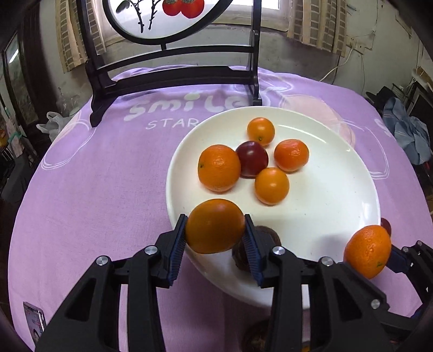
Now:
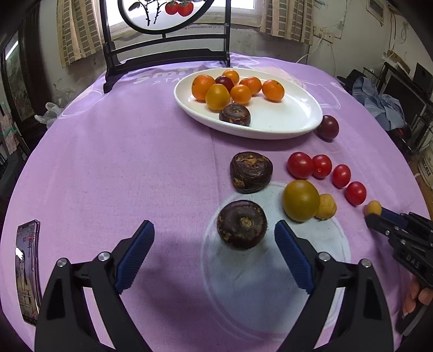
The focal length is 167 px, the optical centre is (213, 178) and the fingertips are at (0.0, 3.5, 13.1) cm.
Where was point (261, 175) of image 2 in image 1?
out of view
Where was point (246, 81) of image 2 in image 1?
[288, 149]
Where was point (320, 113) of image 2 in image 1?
[377, 215]
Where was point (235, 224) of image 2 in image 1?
out of view
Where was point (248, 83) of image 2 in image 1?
[291, 157]
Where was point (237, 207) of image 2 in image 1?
out of view
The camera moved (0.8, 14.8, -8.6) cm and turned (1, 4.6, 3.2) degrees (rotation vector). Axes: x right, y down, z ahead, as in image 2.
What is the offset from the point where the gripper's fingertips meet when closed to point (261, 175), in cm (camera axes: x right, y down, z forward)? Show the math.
Match in image 1: out of view, so can't triangulate
Depth by eye: about 15.6 cm
Right of the camera = (x - centre x) * depth / focal length = (261 - 213) * 15.6 / 167 = 4.5 cm
Down from the camera = (y - centre y) * depth / focal length = (175 - 178) * 15.6 / 167 = -0.3 cm
Offset = (right, down, depth) - fingertips = (4.5, -0.3, 15.6) - (0.0, 3.5, 13.1) = (4.5, -3.8, 2.5) cm
Between the fingers? no
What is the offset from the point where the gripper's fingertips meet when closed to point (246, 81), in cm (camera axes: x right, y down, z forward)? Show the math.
Match in image 1: (288, 149)
Lens distortion: too large to triangulate
Depth by eye: about 26.4 cm
Right of the camera: about 6.0 cm
Down from the camera: about -17.8 cm
Offset = (right, down, depth) - fingertips = (6.0, -17.8, 26.4) - (0.0, 3.5, 13.1) = (6.0, -21.3, 13.3) cm
Between the fingers? no
